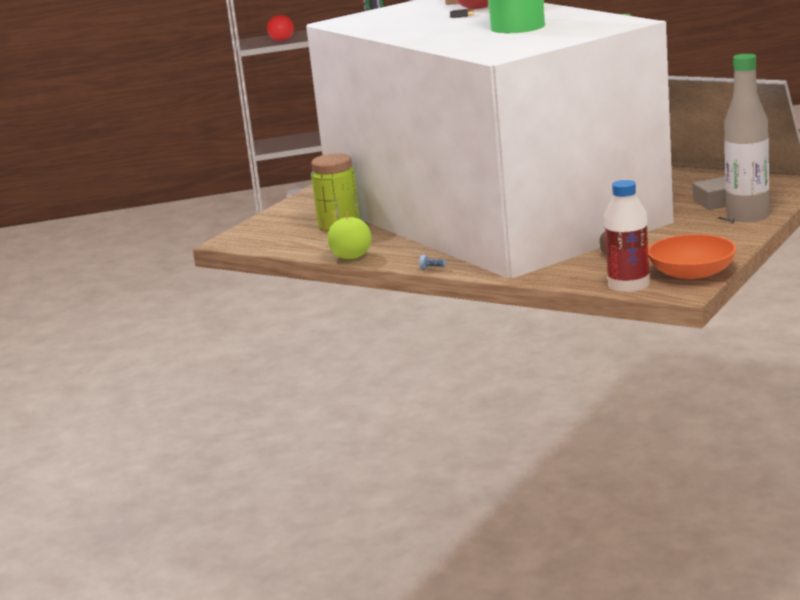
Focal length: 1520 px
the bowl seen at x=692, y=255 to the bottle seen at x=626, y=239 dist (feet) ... 0.5
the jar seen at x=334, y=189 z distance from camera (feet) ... 7.4
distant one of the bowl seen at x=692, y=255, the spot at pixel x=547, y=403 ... spot at pixel x=547, y=403
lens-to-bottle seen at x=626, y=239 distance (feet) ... 6.3
